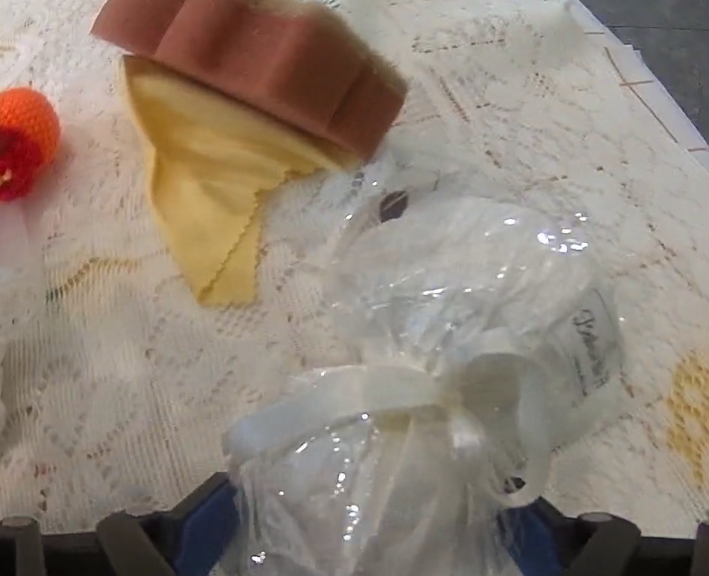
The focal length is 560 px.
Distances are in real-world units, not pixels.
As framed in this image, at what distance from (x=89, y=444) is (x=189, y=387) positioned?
0.131 feet

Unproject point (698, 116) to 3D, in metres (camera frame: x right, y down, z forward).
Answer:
(0.576, -0.308, 0.799)

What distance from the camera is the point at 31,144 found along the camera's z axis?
0.640 ft

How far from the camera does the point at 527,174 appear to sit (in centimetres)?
22.2

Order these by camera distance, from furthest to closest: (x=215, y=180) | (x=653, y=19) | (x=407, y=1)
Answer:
(x=653, y=19)
(x=407, y=1)
(x=215, y=180)

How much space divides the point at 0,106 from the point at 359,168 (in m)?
0.151

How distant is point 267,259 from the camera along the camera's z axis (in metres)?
0.194

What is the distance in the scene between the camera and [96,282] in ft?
0.640

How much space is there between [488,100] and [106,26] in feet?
0.534

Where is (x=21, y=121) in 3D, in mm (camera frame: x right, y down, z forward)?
(-133, -70, 191)

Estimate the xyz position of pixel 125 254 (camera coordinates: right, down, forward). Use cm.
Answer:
(-8.6, -1.4, 20.1)

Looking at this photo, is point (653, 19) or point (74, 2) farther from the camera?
point (653, 19)

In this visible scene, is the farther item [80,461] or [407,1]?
[407,1]

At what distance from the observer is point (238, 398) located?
17.5cm

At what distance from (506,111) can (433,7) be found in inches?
3.45

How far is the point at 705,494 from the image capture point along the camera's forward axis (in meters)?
0.159

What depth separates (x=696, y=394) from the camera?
0.580ft

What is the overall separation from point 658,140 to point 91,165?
0.261 m

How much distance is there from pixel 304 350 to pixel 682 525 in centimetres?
14.1

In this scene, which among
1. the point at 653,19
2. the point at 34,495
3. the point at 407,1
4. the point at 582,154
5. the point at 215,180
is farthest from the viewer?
the point at 653,19

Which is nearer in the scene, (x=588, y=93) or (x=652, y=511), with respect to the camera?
(x=652, y=511)

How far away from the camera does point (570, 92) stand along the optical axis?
248 millimetres

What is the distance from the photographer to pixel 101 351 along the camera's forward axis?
0.599 ft
